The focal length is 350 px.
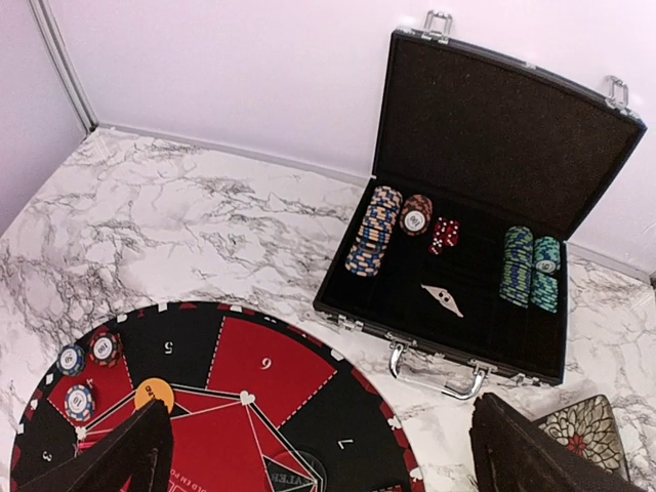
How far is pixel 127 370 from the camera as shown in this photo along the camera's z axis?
351 mm

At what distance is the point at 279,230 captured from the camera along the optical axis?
468mm

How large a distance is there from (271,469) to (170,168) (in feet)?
1.55

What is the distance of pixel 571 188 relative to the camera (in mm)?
361

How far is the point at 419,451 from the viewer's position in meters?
0.31

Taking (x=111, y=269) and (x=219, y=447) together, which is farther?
(x=111, y=269)

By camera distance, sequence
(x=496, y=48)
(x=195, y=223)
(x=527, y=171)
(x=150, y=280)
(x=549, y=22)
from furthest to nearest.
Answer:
(x=195, y=223), (x=150, y=280), (x=527, y=171), (x=496, y=48), (x=549, y=22)

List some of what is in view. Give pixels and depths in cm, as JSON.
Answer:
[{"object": "case", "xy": [492, 134], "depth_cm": 36.1}]

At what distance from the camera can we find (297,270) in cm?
43.3

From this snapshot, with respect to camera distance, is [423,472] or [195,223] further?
[195,223]

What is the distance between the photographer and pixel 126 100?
0.58 m

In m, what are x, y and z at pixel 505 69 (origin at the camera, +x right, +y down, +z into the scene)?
(0.189, -0.177, 0.295)

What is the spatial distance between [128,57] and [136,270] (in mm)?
371

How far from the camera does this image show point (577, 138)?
31.0 cm

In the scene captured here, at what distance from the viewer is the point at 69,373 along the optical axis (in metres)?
0.33

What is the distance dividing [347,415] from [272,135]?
0.41m

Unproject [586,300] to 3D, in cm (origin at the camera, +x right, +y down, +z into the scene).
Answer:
(37.8, 8.1, 39.7)

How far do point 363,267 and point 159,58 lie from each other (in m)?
0.45
